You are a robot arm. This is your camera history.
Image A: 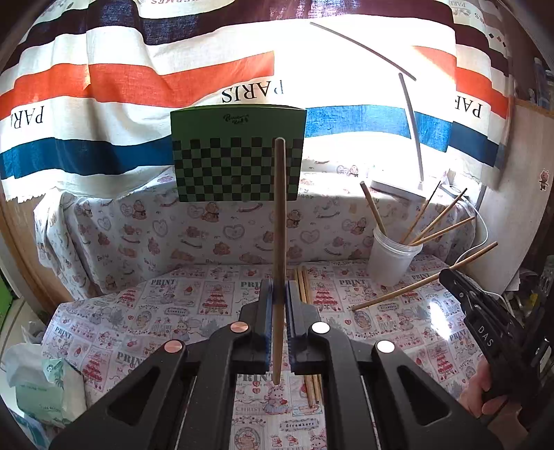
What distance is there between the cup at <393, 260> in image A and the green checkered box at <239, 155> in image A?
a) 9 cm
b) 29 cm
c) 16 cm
b)
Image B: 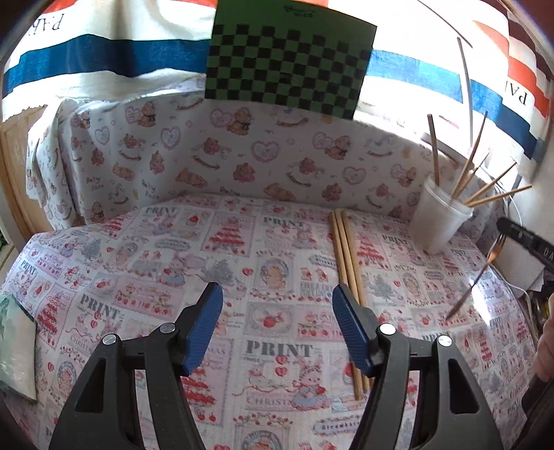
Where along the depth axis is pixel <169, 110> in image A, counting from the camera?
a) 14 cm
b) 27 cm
b)
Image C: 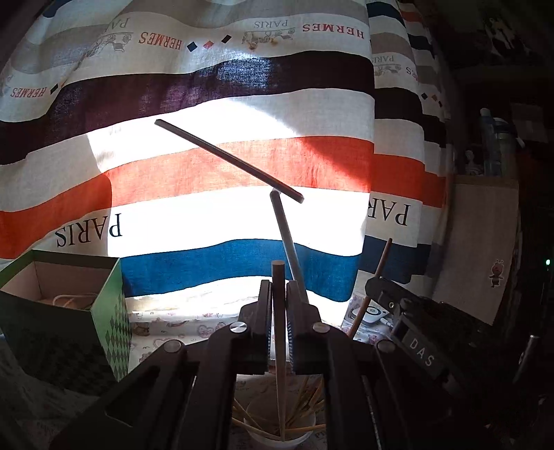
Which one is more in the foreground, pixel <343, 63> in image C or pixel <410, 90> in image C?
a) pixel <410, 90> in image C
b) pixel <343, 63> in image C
b)
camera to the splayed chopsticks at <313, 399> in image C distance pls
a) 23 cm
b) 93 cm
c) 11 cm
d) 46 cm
a)
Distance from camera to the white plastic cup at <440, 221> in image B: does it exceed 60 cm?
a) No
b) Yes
a)
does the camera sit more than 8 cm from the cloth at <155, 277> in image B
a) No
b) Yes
b)
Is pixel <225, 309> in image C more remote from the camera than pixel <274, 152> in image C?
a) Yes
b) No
a)
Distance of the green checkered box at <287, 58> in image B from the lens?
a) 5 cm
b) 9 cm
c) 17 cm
c)
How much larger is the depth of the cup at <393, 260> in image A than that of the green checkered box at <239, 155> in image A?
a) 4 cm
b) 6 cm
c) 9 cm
b)
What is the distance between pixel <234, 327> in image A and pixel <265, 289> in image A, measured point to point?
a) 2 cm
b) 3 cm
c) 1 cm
b)
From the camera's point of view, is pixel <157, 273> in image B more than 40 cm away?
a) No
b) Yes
a)
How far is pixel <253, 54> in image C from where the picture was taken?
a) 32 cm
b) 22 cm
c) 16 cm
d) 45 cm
b)
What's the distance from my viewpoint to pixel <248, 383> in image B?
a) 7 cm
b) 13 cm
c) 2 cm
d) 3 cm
b)
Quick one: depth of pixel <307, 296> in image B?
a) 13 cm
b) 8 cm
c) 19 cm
c)
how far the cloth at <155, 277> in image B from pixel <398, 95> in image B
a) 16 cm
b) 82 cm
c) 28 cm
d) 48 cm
d)
